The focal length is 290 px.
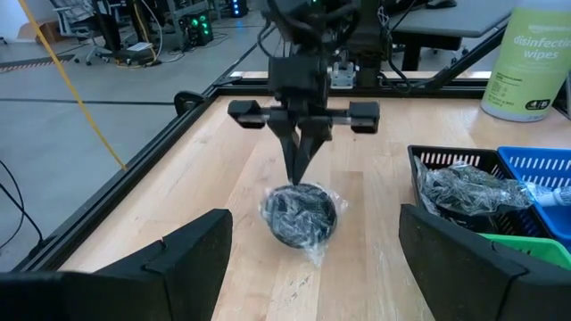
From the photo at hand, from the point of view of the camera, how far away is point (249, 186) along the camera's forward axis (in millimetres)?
424

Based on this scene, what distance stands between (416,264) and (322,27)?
0.29 m

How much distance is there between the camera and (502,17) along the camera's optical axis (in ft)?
2.90

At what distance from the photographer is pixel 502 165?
339 mm

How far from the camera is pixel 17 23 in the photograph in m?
4.70

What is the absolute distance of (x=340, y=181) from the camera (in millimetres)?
420

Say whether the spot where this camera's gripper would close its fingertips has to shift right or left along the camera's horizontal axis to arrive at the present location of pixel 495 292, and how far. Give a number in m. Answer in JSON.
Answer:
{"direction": "right", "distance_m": 0.035}

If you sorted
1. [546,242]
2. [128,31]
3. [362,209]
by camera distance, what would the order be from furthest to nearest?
[128,31] → [362,209] → [546,242]

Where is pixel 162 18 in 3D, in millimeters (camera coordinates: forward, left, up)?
(4185, 1826, 2125)

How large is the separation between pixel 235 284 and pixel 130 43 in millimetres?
4792

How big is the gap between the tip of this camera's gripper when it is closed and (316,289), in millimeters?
209

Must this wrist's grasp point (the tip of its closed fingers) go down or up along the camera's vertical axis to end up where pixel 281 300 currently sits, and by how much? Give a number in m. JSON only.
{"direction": "down", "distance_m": 0.114}

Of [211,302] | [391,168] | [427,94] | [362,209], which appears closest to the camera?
[211,302]

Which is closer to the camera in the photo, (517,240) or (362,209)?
(517,240)

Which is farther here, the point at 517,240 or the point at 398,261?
the point at 398,261

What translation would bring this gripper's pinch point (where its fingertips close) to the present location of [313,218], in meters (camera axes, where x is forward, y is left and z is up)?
(0.185, -0.016, -0.037)

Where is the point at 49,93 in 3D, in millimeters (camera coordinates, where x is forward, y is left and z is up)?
(3320, 2770, 819)

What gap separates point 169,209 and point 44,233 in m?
1.63

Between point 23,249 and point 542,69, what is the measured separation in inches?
81.66

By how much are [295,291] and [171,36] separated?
16.199ft

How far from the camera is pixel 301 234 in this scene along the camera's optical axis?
0.29 m

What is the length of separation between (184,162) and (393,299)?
37.2cm

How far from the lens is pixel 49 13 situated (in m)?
4.38

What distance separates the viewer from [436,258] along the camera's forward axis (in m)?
0.08

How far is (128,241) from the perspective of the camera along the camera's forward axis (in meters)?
0.35

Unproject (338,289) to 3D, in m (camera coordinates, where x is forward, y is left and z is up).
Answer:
(0.286, -0.050, -0.125)
